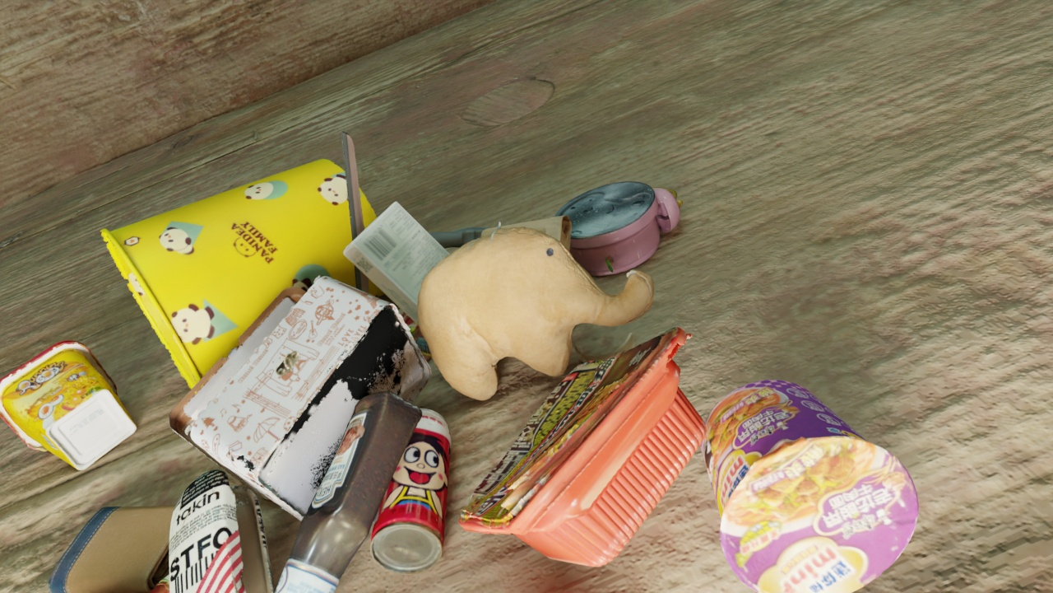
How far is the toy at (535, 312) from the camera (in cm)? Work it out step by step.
Opposite edges: (418, 303), (652, 303)
Physical span ≈ 20.6 cm
Span in the image = 652 − 418 = 234 px
Focal length ≈ 750 px
Distance = focal length × physical span ÷ span in the image = 750 × 20.6 ÷ 234 = 66.0 cm
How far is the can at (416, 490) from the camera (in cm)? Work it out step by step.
Opposite edges: (423, 408), (402, 571)
Physical span ≈ 13.1 cm
Span in the image = √((423 − 402)² + (571 − 408)²) = 164 px
Distance = focal length × physical span ÷ span in the image = 750 × 13.1 ÷ 164 = 59.9 cm
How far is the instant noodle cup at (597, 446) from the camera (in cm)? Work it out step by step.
Opposite edges: (689, 334), (527, 544)
Physical span ≈ 17.6 cm
Span in the image = √((689 − 527)² + (544 − 334)²) = 265 px
Distance = focal length × physical span ÷ span in the image = 750 × 17.6 ÷ 265 = 49.8 cm
